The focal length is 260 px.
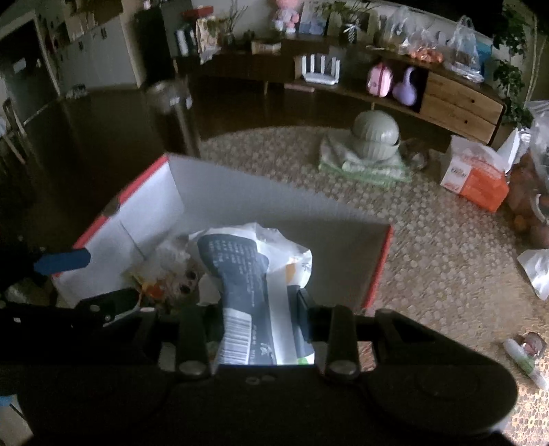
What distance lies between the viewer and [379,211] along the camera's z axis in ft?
1.19

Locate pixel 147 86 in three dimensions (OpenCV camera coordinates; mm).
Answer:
(-1318, -1601, 2200)

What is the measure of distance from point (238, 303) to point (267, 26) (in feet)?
7.03

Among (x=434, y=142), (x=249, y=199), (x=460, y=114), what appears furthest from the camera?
(x=434, y=142)

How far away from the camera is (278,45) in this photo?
1.42 meters

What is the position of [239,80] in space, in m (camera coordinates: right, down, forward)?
(-0.253, -1.327, 1.903)

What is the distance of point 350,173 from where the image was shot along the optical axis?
405mm

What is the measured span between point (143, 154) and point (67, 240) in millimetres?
727

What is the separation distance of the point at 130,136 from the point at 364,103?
5.672ft

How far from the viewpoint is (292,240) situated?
298 millimetres

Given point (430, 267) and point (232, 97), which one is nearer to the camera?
point (430, 267)

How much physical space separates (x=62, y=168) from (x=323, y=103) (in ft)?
6.93

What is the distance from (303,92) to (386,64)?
0.70m

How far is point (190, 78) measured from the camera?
6.404 ft

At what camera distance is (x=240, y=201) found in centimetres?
29.6

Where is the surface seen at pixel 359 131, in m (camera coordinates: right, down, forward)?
(0.152, -0.176, 0.390)

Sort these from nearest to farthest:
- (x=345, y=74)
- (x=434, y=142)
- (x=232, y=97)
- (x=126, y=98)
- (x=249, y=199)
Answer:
(x=249, y=199) < (x=434, y=142) < (x=345, y=74) < (x=232, y=97) < (x=126, y=98)

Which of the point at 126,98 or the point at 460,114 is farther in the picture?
the point at 126,98

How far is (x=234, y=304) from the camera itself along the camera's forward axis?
0.11 metres

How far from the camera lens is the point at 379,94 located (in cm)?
130.1

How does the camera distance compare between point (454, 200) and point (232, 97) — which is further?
point (232, 97)

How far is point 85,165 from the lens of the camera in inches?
58.53

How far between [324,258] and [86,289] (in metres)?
0.28
